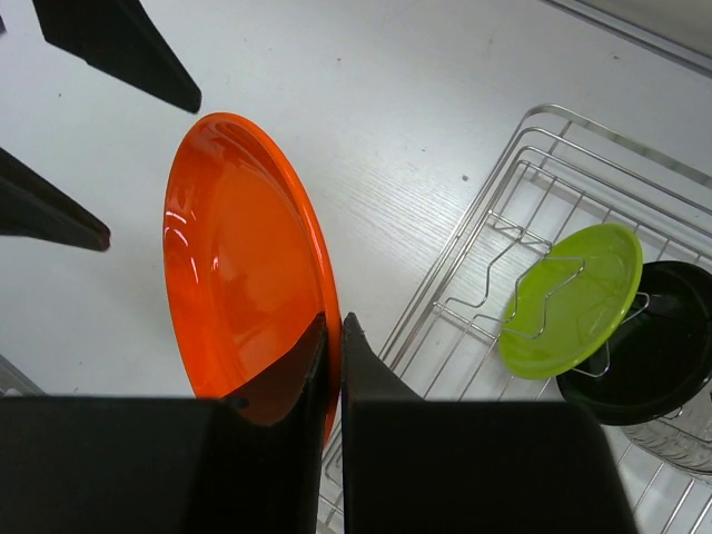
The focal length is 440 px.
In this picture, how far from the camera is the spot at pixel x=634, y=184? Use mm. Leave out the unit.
442
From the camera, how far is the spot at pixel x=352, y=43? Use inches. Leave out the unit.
20.1
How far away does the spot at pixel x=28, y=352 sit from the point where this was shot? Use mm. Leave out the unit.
536
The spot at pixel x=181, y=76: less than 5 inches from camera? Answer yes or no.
No
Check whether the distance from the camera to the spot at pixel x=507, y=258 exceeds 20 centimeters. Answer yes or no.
Yes
